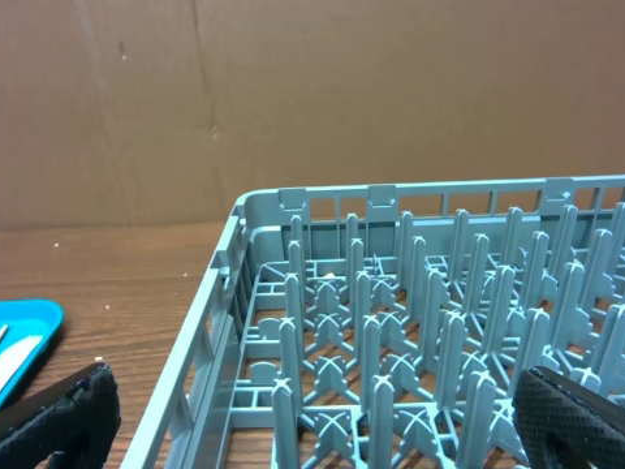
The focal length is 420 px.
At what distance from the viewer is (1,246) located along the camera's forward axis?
1.959 feet

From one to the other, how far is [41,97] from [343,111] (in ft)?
1.32

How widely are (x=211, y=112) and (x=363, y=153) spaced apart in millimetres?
214

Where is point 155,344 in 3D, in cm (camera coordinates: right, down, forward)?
(-14.5, 10.2, 39.2)

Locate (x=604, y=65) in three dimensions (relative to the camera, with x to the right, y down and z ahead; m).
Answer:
(0.376, -0.217, 0.533)

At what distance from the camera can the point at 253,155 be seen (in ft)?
1.94

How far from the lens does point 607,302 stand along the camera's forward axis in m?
0.41

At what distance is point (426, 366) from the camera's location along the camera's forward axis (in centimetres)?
34.3

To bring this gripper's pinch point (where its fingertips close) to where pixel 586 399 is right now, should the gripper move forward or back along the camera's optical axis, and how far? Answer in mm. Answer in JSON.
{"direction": "back", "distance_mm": 21}

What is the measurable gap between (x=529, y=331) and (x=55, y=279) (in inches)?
19.98

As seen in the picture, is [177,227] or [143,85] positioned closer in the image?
[143,85]

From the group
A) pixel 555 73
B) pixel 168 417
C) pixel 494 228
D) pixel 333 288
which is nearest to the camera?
pixel 168 417

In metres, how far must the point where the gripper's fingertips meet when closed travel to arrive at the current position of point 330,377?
0.24

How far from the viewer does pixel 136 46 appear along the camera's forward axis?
1.741 ft

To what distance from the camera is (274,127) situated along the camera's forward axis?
574 millimetres

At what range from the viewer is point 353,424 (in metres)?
0.28

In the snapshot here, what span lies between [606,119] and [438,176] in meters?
0.23

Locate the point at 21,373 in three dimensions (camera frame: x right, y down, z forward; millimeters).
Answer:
(-237, 113, 343)

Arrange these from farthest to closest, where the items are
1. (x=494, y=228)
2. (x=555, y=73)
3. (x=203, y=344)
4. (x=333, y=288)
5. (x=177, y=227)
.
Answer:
(x=177, y=227)
(x=555, y=73)
(x=494, y=228)
(x=333, y=288)
(x=203, y=344)

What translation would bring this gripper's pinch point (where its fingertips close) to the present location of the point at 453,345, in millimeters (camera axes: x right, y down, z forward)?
(90, 37, 175)

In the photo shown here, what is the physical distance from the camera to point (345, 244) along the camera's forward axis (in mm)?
454

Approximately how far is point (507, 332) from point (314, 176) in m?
0.34

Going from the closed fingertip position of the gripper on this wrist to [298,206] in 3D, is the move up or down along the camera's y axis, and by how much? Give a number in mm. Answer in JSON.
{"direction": "up", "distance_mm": 64}

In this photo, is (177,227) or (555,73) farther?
(177,227)

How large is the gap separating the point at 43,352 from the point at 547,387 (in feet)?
1.38

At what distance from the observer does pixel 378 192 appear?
0.44m

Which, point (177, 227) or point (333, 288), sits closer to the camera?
point (333, 288)
